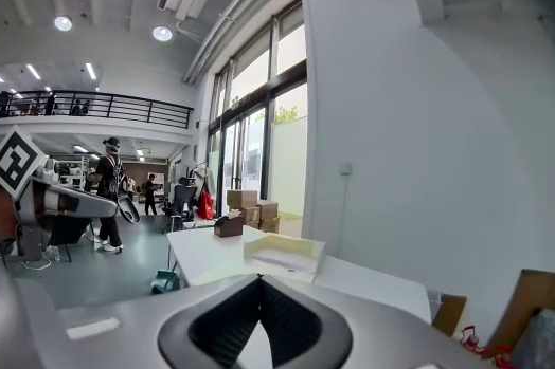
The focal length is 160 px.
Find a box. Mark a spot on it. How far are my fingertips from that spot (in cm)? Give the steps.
Where the fingertips would meet: at (250, 270), depth ≈ 10.7 cm
Box: at (235, 198), depth ≈ 159.8 cm
Forward = object depth − fingertip depth = 159.8 − 10.7 = 149.1 cm
Right of the fingertips ≈ -23.9 cm
Down from the fingertips ≈ -2.9 cm
Total distance = √(forward² + right² + down²) = √(149.1² + (-23.9)² + (-2.9)²) = 151.0 cm
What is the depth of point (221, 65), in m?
3.810
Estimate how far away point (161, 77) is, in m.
4.086
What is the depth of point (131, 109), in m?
3.742
